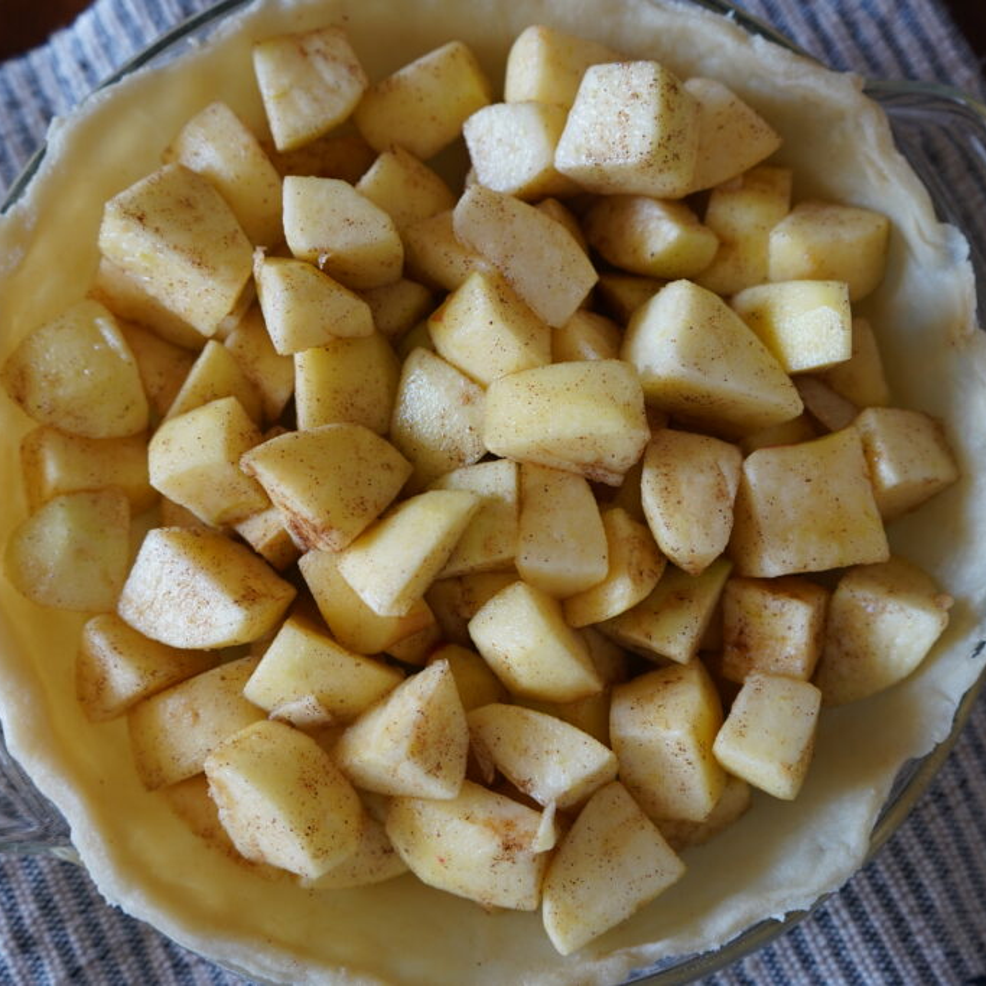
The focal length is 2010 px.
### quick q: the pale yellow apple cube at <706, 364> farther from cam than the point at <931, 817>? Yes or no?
No.

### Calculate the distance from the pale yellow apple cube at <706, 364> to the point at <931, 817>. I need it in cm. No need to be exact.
15

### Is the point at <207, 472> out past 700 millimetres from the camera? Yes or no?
No.

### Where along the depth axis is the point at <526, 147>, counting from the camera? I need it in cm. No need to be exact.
44

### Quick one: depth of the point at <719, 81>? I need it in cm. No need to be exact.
46

